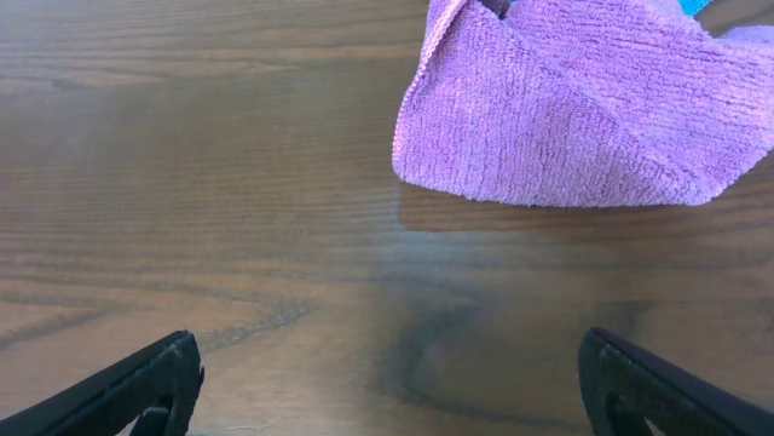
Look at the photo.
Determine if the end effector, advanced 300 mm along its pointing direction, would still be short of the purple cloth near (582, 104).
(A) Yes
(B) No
B
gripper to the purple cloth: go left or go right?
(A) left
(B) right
B
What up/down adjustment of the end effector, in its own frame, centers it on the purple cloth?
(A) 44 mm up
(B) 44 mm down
A
